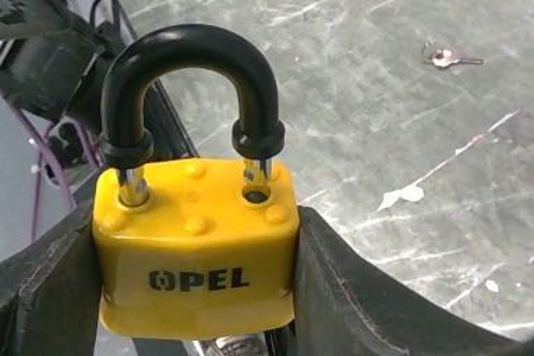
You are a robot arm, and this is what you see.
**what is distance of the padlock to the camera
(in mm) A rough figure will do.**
Looks like 127 millimetres.

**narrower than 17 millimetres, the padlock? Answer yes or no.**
No.

